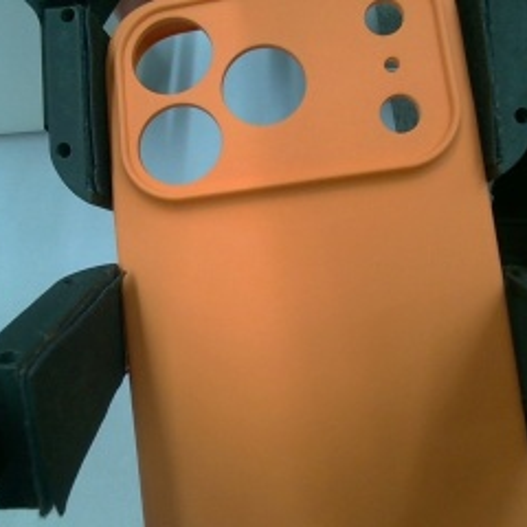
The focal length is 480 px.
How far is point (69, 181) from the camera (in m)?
0.090
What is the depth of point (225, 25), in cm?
9.3
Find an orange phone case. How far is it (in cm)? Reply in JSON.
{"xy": [326, 376], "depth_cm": 8.4}
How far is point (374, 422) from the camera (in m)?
0.083
